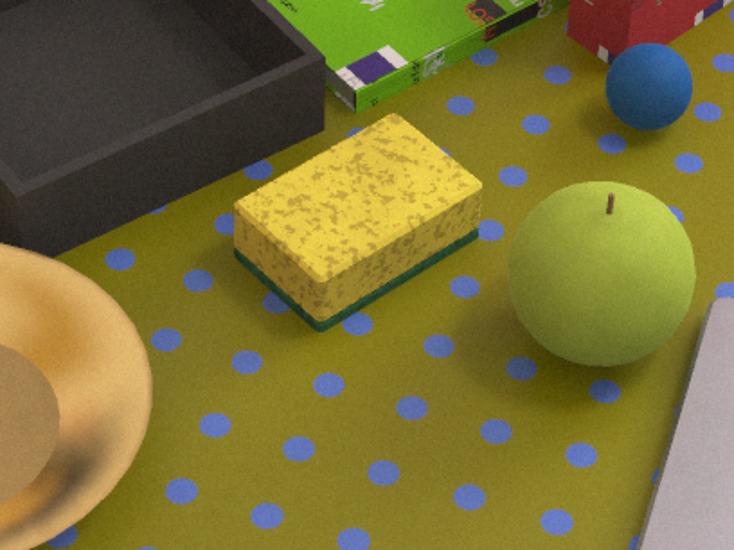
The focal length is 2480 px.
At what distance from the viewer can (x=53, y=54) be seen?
1.158 metres

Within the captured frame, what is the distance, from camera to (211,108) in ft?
3.525

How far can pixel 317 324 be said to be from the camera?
3.423 ft

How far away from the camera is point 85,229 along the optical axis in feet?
3.524

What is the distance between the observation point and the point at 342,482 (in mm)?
993

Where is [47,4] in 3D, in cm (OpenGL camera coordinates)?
(-15.2, 12.9, -118.3)

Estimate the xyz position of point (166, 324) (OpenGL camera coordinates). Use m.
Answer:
(-0.085, -0.021, -1.048)

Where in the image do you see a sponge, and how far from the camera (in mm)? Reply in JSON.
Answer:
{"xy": [357, 221], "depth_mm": 1045}

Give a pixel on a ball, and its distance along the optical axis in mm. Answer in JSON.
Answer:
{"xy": [648, 87], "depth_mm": 1109}

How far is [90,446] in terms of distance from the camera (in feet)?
3.239

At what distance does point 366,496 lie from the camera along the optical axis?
98.8 centimetres

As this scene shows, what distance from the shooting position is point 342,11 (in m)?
1.167
